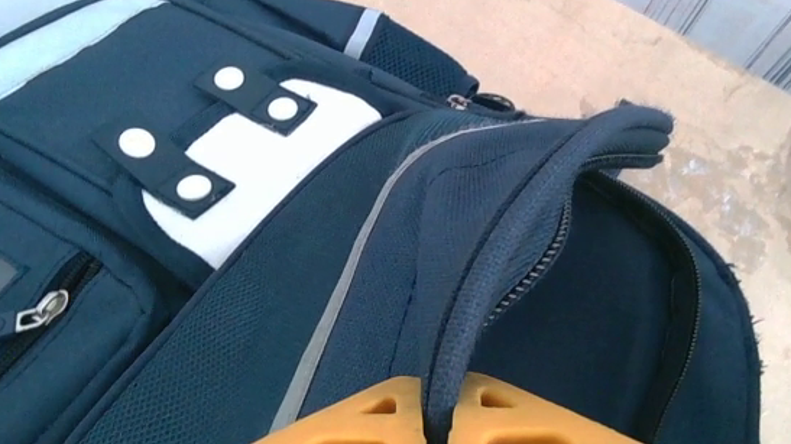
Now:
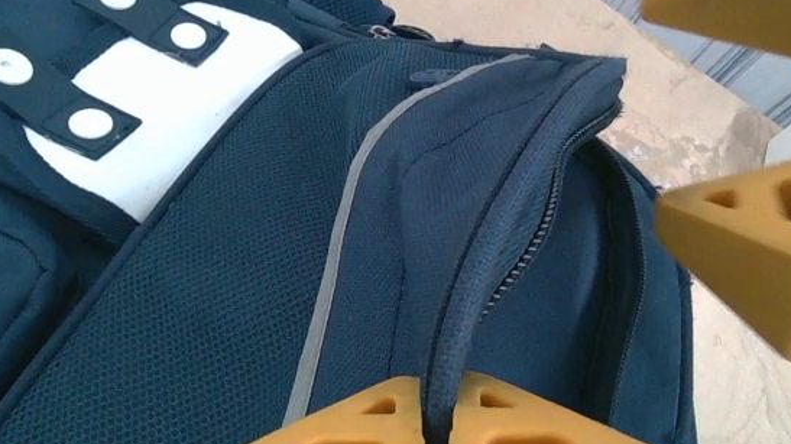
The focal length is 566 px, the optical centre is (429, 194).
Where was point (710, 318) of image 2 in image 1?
[780, 330]
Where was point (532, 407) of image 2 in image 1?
on the gripper
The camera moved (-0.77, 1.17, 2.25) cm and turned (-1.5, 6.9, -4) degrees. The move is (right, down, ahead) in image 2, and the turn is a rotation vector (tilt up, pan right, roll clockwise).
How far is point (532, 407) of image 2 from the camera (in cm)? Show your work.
In image 1: it moves with the camera, so can't triangulate
Estimated depth: about 7.7 cm
